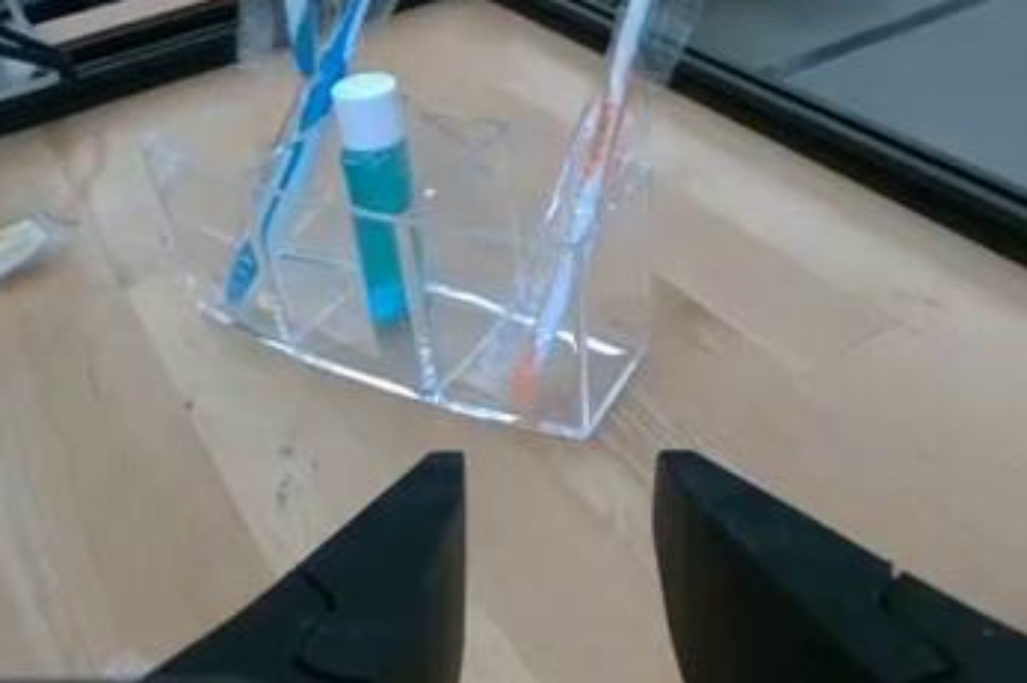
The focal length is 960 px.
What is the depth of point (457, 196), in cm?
45.7
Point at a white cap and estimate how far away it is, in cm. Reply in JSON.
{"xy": [365, 99], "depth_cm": 32.4}
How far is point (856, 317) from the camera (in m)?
0.358
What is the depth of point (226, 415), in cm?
35.1
